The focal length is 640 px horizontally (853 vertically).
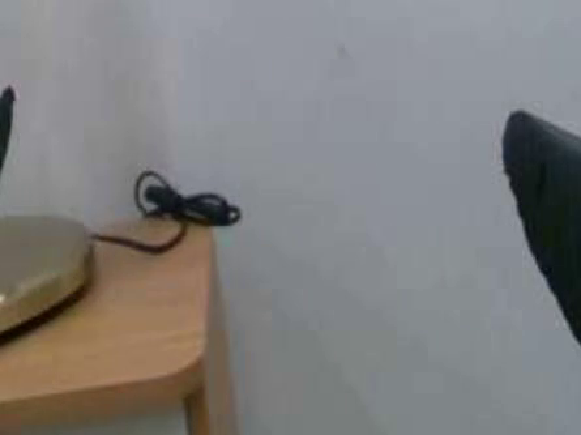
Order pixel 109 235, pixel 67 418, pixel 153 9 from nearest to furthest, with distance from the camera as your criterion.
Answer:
pixel 67 418, pixel 109 235, pixel 153 9

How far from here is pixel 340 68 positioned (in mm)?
744

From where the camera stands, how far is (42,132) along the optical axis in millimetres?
717

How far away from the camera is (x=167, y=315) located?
0.410 metres

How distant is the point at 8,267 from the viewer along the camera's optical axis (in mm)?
461

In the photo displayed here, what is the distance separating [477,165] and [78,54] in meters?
0.472

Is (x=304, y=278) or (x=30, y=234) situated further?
(x=304, y=278)

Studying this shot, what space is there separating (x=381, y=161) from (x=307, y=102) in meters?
0.101

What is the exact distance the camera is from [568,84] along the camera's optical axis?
0.775 meters

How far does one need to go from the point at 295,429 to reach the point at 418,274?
203mm

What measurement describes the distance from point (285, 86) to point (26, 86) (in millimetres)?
300

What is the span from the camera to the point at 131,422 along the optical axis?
0.351 meters

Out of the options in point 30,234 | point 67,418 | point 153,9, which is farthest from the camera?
point 153,9

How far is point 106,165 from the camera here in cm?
73.2

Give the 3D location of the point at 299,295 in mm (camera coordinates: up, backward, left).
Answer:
(-68, -782, -8)

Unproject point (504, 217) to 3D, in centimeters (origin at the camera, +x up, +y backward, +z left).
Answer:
(0.2, -79.2, -24.7)

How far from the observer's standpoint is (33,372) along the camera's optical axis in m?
0.364

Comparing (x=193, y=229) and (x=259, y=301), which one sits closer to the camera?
(x=193, y=229)

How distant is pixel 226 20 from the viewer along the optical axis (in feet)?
2.367

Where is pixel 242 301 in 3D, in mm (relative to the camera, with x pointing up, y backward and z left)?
(-73, -775, 60)

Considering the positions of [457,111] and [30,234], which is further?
[457,111]

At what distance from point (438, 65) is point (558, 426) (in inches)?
14.25

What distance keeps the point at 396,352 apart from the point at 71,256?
1.488ft
